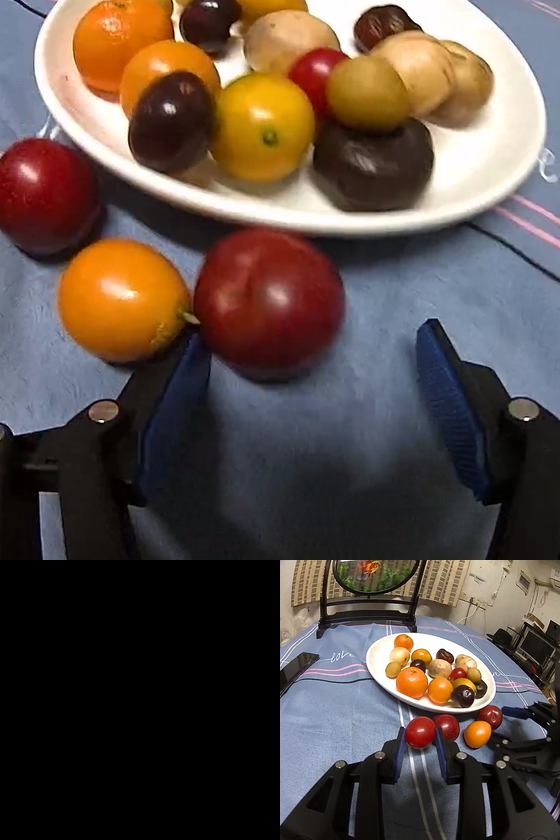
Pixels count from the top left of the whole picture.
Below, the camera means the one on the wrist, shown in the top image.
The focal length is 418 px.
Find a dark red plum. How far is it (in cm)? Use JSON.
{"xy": [269, 299], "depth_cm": 9.7}
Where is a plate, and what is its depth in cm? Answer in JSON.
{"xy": [498, 180], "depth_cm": 14.3}
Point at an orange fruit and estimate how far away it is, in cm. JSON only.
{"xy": [123, 299], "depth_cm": 9.4}
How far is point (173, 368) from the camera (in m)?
0.091
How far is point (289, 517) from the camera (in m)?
0.093
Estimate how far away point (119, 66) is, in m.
0.145
